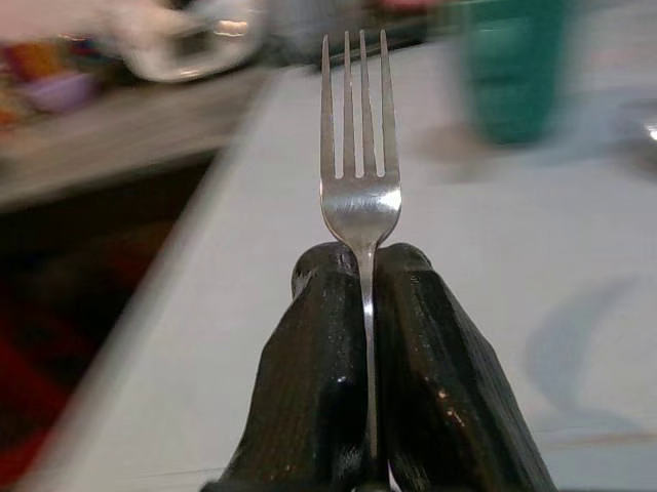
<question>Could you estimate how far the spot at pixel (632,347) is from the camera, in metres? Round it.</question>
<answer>Approx. 0.14 metres.</answer>
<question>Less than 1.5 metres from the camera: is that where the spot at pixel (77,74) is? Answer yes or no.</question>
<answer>Yes.</answer>
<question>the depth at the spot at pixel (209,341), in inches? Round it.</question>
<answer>Approx. 8 inches.</answer>
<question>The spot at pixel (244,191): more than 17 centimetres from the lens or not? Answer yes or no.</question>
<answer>Yes.</answer>
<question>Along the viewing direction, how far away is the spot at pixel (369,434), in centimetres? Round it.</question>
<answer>Approx. 7 centimetres.</answer>
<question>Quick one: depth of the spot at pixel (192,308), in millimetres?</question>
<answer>Approx. 217 millimetres.</answer>
